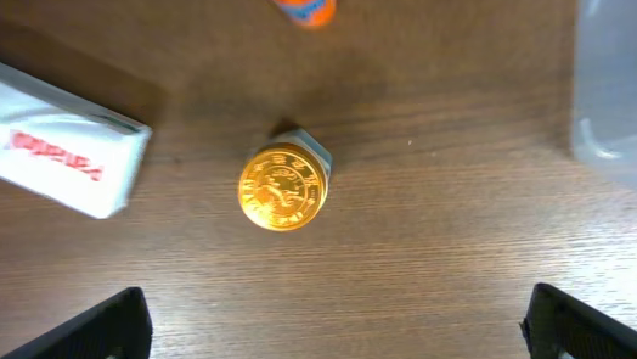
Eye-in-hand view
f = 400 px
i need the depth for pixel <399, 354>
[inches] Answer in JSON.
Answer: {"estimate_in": 10.0}
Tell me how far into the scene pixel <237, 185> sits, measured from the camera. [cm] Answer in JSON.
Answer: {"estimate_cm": 23.3}
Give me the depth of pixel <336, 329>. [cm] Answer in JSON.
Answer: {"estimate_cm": 25.2}
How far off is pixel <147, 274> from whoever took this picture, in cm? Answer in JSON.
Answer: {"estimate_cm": 25.2}
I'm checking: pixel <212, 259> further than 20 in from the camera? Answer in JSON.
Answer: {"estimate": false}
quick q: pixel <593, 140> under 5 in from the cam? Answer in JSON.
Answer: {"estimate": false}
